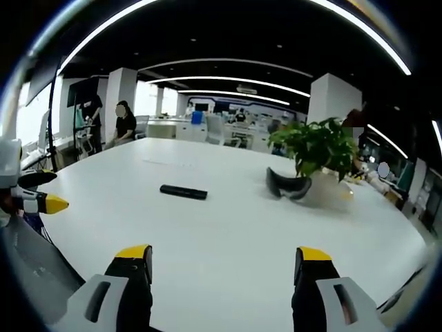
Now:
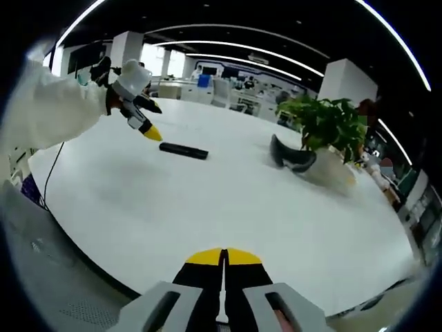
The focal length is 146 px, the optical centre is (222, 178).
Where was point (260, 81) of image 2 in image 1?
[250, 112]
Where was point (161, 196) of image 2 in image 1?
[166, 238]
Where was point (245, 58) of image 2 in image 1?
[234, 90]
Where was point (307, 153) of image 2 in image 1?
[302, 180]
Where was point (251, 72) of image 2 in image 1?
[241, 104]
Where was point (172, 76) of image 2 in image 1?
[166, 114]
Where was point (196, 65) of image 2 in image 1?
[188, 102]
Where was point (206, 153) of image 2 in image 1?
[205, 193]
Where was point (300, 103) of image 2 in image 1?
[290, 130]
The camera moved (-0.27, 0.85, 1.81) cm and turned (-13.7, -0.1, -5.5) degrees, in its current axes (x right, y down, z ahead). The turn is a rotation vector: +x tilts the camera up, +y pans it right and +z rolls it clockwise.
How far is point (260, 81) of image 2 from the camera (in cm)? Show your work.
In image 1: (250, 112)
Lens distortion: too large to triangulate
Depth ≈ 469.4 cm
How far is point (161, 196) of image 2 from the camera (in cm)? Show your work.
In image 1: (166, 238)
Lens distortion: too large to triangulate
Depth ≈ 26.7 cm
